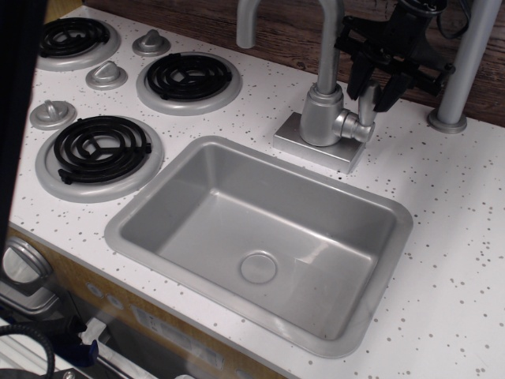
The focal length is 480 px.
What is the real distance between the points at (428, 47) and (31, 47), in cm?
35.8
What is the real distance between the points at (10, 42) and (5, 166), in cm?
3.9
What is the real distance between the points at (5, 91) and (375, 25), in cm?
35.2
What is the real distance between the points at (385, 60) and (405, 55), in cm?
2.4
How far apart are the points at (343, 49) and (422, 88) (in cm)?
7.7
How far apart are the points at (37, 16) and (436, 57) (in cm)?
35.4
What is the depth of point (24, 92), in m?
0.139
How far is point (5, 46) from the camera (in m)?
0.128
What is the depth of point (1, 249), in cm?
16.1
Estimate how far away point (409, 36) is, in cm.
38.6
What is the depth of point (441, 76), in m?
0.405
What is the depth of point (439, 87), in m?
0.411
